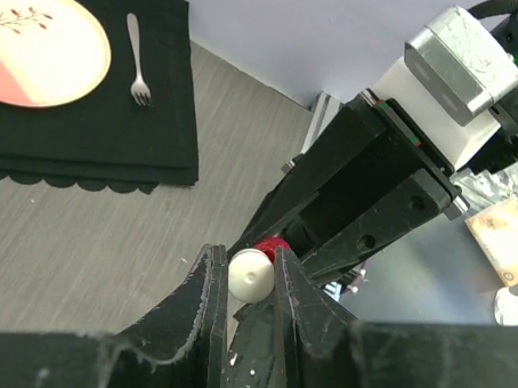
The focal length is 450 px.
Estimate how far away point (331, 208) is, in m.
0.260
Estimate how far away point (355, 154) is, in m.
0.218
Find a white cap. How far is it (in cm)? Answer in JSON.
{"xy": [250, 277], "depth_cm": 15.7}
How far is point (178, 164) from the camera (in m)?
0.617
